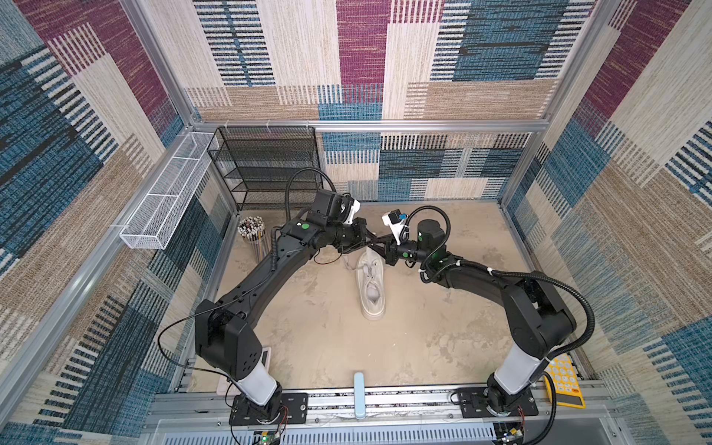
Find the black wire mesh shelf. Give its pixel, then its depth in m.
(258, 165), 1.099 m
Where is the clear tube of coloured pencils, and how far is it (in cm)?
(249, 227), 90.6 cm
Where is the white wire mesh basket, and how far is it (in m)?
(155, 217), 0.730 m
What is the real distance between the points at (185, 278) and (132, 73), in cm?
58.7
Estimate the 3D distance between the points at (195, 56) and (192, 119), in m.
0.195
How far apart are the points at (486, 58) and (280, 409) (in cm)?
113.0
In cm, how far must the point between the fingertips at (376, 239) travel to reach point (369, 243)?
4.7
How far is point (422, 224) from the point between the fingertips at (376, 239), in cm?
13.4
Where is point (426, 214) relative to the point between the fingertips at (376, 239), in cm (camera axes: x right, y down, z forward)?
13.0, -6.6, -4.3
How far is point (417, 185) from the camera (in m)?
1.212
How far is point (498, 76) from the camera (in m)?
0.861
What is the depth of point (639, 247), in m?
0.665
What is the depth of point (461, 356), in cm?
83.4
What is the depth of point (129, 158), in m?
0.704
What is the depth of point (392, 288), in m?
0.959
